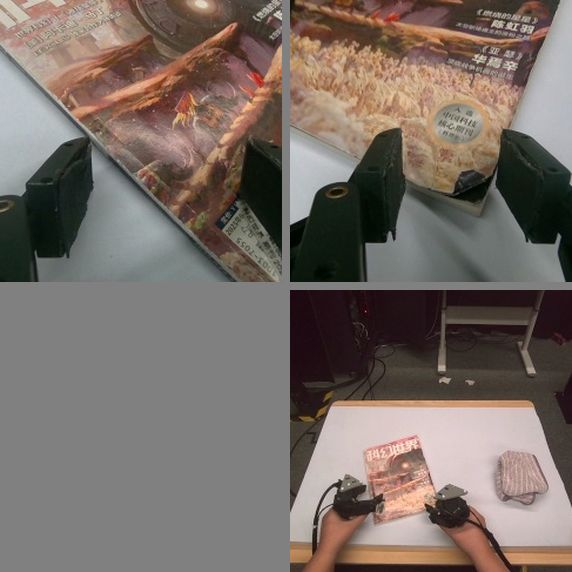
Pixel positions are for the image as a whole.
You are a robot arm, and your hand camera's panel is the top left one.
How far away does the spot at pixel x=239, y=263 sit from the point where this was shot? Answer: 9.7 centimetres
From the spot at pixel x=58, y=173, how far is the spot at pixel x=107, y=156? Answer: 4.7 centimetres
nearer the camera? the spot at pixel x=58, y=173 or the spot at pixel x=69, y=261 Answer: The spot at pixel x=58, y=173
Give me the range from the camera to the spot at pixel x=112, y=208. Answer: 10.4 centimetres
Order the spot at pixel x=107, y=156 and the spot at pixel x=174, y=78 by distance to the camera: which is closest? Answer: The spot at pixel x=107, y=156
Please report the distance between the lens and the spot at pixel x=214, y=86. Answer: 13.9 centimetres
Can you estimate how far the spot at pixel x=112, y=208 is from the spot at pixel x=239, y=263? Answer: 5.3 centimetres
